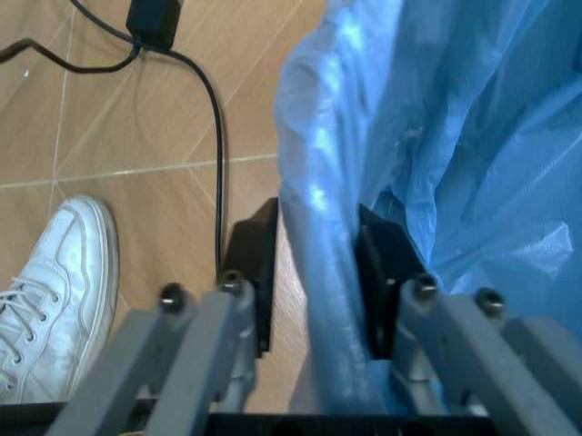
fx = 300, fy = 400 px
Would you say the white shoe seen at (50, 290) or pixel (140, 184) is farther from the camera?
Pixel (140, 184).
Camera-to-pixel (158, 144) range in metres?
0.378 m.
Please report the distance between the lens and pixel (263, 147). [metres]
0.350 m.
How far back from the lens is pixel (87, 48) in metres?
0.425 m.
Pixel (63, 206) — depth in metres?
0.347 m.
